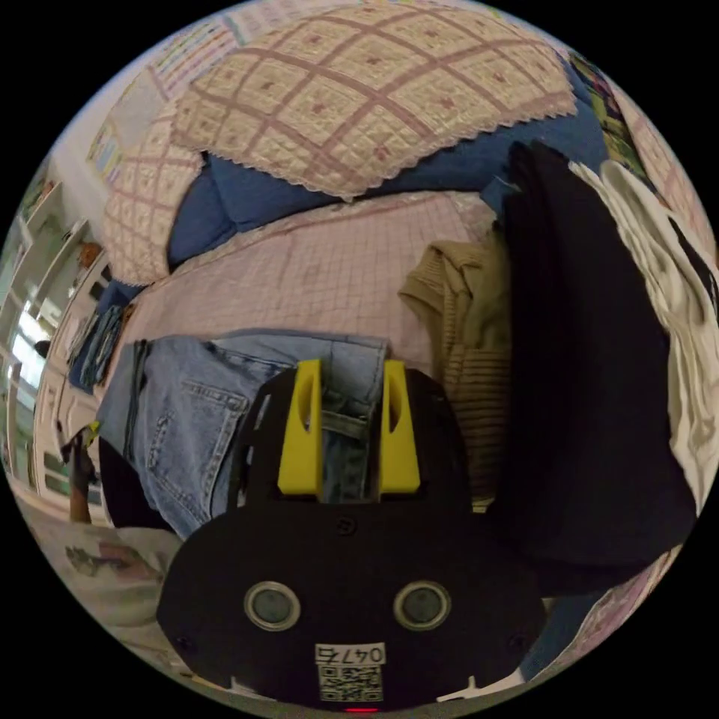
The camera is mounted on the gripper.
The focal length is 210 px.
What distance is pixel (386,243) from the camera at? around 0.309 m
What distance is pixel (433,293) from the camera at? around 0.236 m
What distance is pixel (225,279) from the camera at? around 0.406 m
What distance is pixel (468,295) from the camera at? around 0.205 m
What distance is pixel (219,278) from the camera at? around 0.420 m
